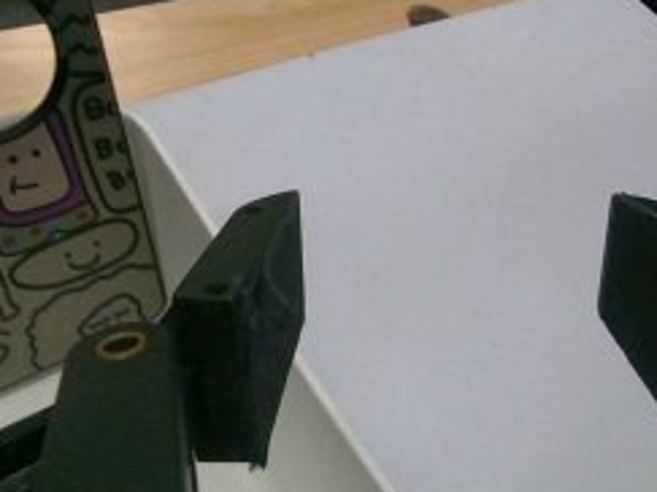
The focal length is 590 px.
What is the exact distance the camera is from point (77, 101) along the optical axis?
0.201m

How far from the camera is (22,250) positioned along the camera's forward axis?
21.9 centimetres

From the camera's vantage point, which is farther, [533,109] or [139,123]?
[533,109]

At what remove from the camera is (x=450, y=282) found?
332 mm

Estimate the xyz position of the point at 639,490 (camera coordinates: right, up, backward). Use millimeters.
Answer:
(160, -126, -288)

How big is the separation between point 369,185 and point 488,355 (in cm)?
12.3

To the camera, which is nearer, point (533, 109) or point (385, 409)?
point (385, 409)

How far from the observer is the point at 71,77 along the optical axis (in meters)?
0.197

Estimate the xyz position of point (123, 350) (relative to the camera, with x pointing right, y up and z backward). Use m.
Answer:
(-0.025, -0.013, -0.075)

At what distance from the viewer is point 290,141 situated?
1.186ft

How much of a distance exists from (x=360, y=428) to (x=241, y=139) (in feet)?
0.592

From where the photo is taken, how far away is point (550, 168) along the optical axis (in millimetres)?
403

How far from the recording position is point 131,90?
15.08 inches

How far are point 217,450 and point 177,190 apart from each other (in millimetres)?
144

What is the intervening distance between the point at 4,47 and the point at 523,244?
1.123 ft

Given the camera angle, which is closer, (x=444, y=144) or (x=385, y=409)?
(x=385, y=409)

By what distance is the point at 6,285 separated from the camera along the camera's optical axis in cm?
22.2
